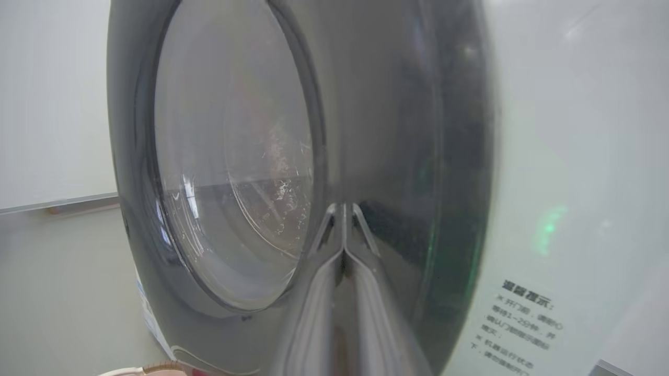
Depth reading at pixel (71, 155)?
It's roughly 795 millimetres from the lens.
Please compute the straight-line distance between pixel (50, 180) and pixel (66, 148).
roughly 112 millimetres
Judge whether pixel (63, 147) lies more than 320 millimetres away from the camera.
yes
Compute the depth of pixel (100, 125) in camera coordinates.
835 millimetres.
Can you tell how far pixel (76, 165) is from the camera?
The camera is 811 millimetres from pixel (76, 165).
